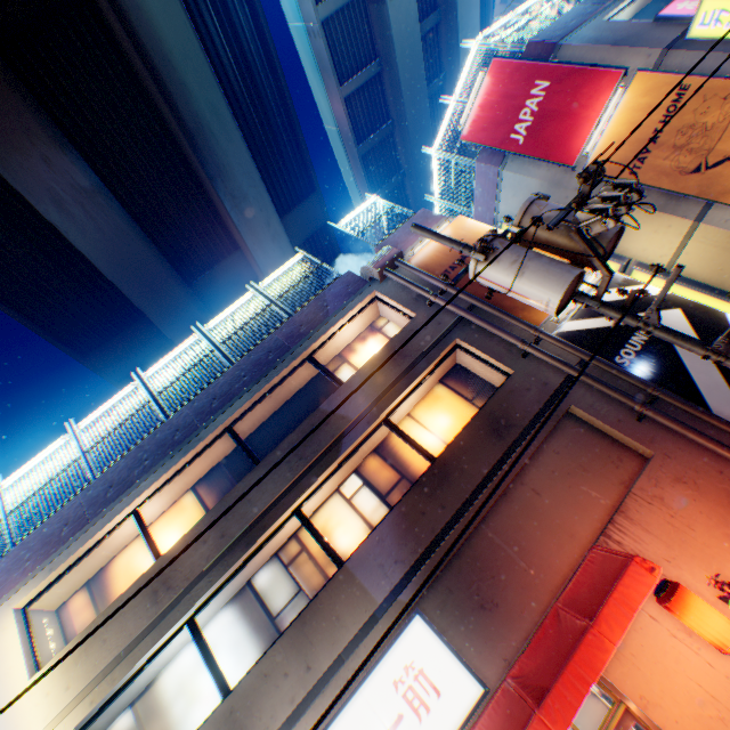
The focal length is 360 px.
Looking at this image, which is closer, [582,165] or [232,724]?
[232,724]

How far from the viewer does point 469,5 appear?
22.1 m

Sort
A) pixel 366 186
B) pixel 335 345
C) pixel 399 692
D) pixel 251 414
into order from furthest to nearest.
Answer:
pixel 366 186
pixel 335 345
pixel 251 414
pixel 399 692

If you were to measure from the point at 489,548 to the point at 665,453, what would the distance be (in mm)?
3797

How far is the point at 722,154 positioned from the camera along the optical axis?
9.29 meters

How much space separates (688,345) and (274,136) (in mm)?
22621

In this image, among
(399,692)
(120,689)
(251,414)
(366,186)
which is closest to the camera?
(399,692)

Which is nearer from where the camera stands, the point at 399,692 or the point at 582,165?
the point at 399,692

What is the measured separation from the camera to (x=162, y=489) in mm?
9094

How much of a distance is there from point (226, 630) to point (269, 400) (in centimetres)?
523

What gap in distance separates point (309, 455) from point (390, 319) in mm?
5131

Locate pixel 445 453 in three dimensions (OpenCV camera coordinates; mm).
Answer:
(1717, 1887, 7793)

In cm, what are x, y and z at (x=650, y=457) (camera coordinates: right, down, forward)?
(544, 177, 695)

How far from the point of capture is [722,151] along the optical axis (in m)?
9.28

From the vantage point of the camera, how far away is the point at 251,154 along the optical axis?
20609mm

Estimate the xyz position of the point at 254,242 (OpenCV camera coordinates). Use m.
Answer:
(-6.55, -7.30, 21.72)

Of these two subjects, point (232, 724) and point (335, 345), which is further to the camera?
point (335, 345)

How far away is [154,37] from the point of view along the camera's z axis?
1418cm

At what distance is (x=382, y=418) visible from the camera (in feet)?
28.7

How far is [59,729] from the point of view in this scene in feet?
21.2

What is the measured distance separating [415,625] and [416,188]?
92.5 ft

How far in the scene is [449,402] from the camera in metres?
9.55

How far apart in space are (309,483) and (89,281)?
57.7 ft
